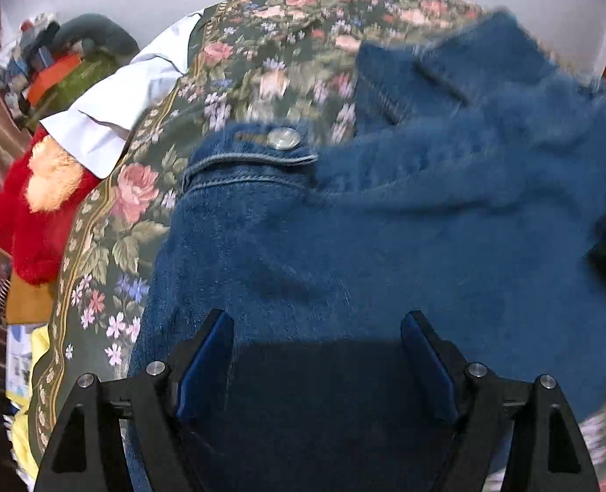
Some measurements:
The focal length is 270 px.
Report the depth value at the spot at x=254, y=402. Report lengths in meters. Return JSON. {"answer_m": 0.097}
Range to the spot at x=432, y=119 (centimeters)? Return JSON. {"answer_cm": 15.5}
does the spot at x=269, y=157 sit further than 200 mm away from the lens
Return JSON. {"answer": false}
